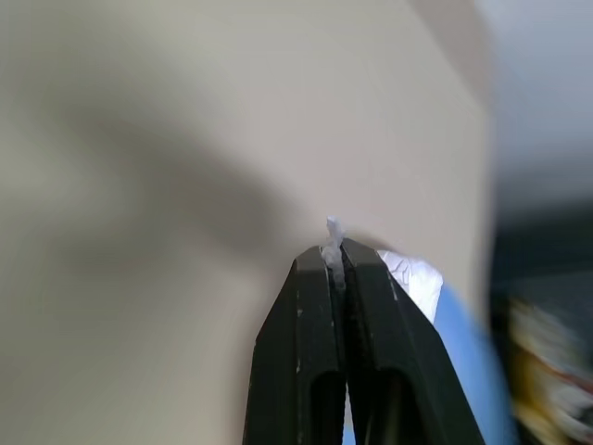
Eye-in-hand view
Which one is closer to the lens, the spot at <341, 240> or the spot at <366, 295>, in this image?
The spot at <366, 295>

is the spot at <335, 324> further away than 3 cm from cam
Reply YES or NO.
YES

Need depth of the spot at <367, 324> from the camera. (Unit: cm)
~6.5 cm

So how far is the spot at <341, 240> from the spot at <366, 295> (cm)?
~2.4 cm

